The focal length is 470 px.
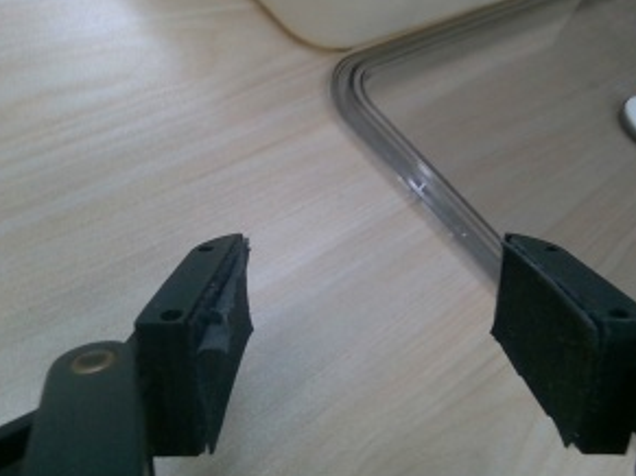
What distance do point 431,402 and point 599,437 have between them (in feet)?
0.23

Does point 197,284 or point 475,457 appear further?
point 475,457

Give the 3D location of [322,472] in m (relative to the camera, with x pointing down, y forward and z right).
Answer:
(0.061, 0.122, 0.001)

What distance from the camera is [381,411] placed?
0.13 metres

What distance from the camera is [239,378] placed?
0.421 feet

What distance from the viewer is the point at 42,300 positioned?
12.7 centimetres

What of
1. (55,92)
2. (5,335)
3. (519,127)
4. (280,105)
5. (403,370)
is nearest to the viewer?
(5,335)

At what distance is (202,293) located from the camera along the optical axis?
0.251 ft

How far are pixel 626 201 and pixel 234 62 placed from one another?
0.589ft

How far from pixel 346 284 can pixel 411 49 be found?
0.13m

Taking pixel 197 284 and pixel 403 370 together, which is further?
pixel 403 370

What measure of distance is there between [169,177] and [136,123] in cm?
2.5

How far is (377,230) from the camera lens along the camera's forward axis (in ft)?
0.54

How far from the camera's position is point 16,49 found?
0.17 metres

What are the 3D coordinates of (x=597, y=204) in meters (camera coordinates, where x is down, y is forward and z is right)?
(-0.015, 0.200, 0.120)

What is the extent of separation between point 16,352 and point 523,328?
119 millimetres

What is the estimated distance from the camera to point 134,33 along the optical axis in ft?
0.60

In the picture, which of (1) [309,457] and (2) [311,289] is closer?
(1) [309,457]

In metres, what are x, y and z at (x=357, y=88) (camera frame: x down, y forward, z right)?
(-0.063, 0.200, 0.017)

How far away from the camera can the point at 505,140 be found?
207mm

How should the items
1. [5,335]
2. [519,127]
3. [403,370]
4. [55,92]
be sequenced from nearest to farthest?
[5,335] < [403,370] < [55,92] < [519,127]

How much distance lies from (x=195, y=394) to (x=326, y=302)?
3.12 inches

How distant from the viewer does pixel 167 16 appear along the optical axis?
0.637ft
